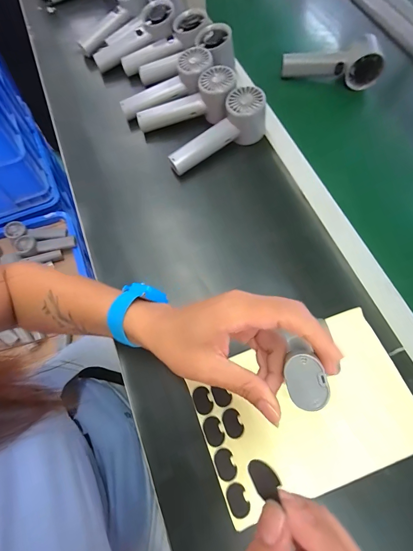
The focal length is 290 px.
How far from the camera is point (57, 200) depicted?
93.0 centimetres

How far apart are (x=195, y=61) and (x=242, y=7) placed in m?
0.535

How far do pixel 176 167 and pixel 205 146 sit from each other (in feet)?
0.172

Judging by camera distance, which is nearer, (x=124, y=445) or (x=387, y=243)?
(x=124, y=445)

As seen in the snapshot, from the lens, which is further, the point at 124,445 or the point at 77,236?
the point at 77,236

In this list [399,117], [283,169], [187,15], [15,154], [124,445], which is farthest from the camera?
[399,117]

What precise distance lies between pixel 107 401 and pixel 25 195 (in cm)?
72.8

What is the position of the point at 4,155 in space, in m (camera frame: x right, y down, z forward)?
(-0.503, -0.299, 0.726)

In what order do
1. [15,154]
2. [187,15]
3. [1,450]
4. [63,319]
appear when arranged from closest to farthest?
[1,450] → [63,319] → [187,15] → [15,154]

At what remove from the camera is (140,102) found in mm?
470

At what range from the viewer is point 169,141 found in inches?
18.85

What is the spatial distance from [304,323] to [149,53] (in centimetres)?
55.5

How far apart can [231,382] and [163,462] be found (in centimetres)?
18.2

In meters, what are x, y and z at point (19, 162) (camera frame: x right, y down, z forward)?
(-0.492, -0.297, 0.769)

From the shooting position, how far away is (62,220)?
898mm

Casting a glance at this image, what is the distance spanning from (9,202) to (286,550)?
1.009 m

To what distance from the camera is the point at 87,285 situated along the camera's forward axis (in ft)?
0.966

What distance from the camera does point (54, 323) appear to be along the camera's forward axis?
0.295 m

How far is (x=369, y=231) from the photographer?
78.0 cm

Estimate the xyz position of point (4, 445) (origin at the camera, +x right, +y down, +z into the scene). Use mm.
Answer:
(-130, 109, 187)

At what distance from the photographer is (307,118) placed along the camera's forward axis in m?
0.603

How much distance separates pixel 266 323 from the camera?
180 millimetres

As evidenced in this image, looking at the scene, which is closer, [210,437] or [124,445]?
[210,437]
